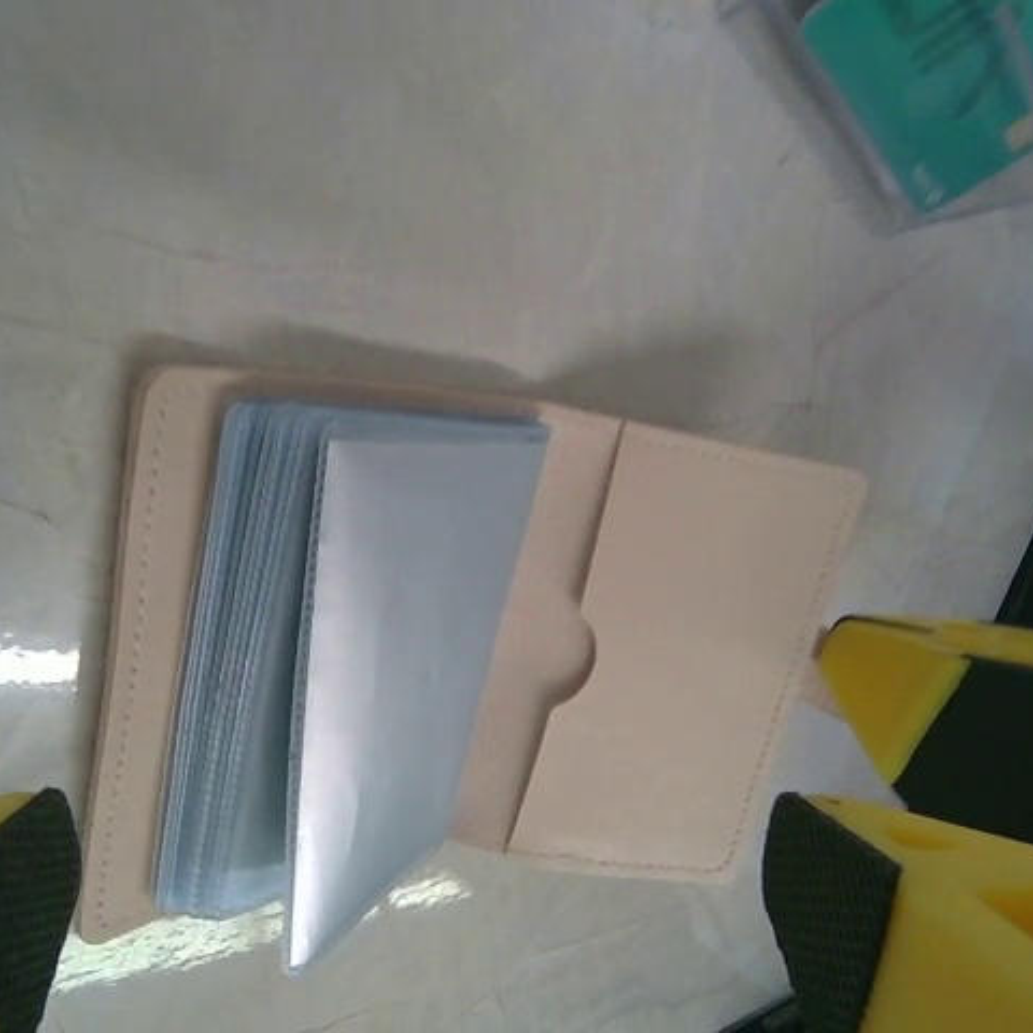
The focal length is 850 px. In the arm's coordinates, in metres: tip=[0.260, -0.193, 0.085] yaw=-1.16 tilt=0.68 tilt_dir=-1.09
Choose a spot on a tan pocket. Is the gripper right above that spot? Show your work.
Tan pocket: at (706, 648)
Going straight down, the gripper lands at: (189, 630)
Error right in the picture ≈ 0.105 m
Error up in the picture ≈ -0.032 m
Picture right, in the arm's axes = (cos(yaw), sin(yaw)) = (cos(-1.16), sin(-1.16)) = (0.399, -0.917)
Picture up, in the arm's axes = (-sin(yaw), cos(yaw)) = (0.917, 0.399)
Move = error right × picture right + error up × picture up = 0.105 × (0.399, -0.917) + (-0.032) × (0.917, 0.399) = (0.013, -0.109) m
Goal = tip + move = (0.260, -0.193) + (0.013, -0.109) = (0.273, -0.302) m
Length of the move = √(0.013² + (-0.109)²) = 0.110 m
Lined up (within 0.02 m)? 0.110 ≥ 0.02, so no
